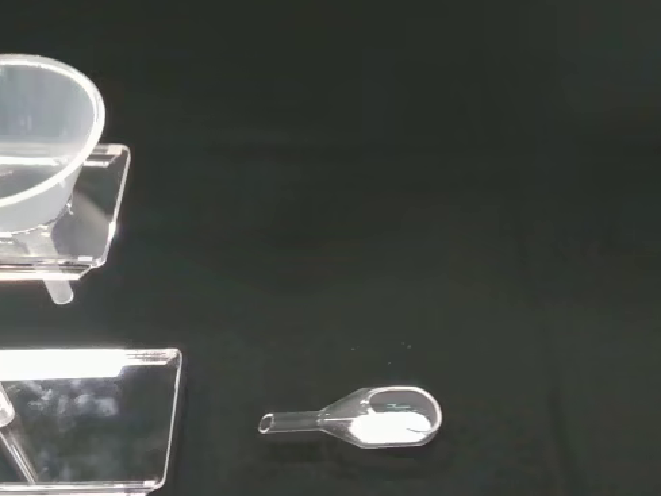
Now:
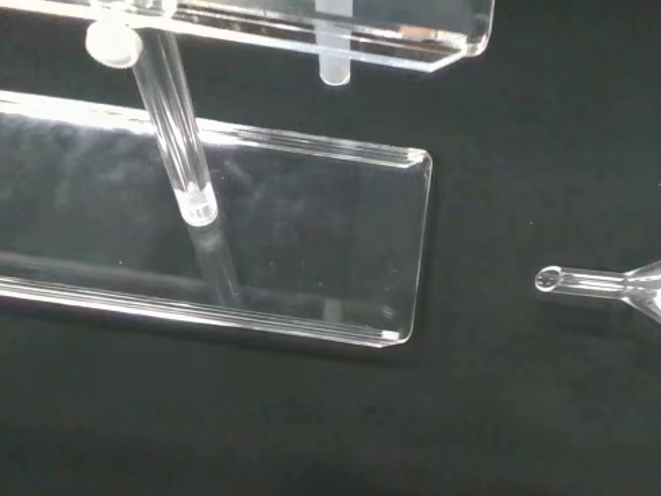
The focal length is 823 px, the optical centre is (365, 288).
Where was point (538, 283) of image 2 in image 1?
[260, 427]
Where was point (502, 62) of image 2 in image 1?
[235, 281]
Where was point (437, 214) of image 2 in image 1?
[187, 392]
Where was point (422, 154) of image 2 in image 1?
[175, 352]
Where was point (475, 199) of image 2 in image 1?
[216, 377]
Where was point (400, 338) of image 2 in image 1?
[156, 484]
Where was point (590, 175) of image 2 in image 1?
[301, 348]
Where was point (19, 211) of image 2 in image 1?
out of view
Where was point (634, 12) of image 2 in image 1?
[330, 236]
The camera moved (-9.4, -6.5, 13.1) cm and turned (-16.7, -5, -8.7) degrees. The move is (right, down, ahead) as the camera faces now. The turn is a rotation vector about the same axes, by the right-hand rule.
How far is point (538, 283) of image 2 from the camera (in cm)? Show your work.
Same point in image 1: (260, 427)
Lens distortion: small
Corrected for the turn = (260, 427) rotated by (16.7, 5, 8.7) degrees = (332, 174)
Parallax in x = 332 - 538 = -206 px
Pixels from centre = 332 - 365 = -33 px
Depth = (focal length * move right - pixels from centre * move ahead) / parallax = (823 * (-9.4) - (-33) * 13.1) / (-206) = (-7736.2 - (-432.3)) / (-206) = -7303.9 / (-206) = 35.5 cm
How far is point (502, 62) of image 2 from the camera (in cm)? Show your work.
Same point in image 1: (235, 281)
Lens distortion: small
Corrected for the turn = (235, 281) rotated by (16.7, 5, 8.7) degrees = (325, 20)
Parallax in x = 325 - 502 = -177 px
Pixels from centre = 325 - 365 = -40 px
Depth = (focal length * move right - pixels from centre * move ahead) / parallax = (823 * (-9.4) - (-40) * 13.1) / (-177) = (-7736.2 - (-524)) / (-177) = -7212.2 / (-177) = 40.7 cm
